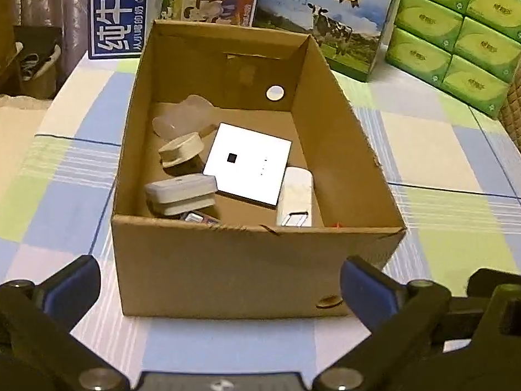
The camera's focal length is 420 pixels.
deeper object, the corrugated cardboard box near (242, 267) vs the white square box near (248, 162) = The white square box.
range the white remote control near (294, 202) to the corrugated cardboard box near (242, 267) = 175 millimeters.
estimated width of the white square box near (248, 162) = 89 millimeters.
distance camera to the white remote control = 452 millimeters.
